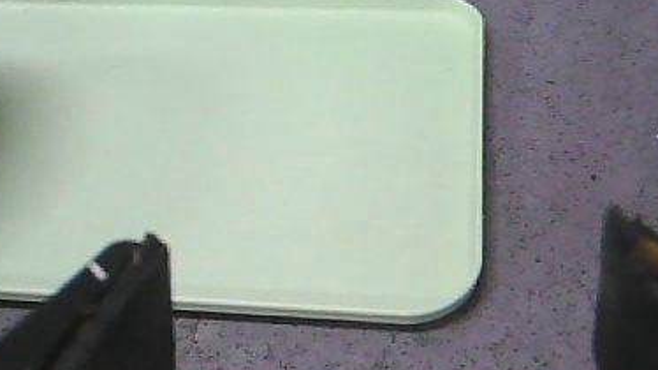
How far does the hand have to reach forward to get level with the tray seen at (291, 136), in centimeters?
Roughly 34.1 cm
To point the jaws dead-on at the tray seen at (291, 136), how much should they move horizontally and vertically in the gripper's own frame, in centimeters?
Left by 4.5 cm, then down by 14.0 cm
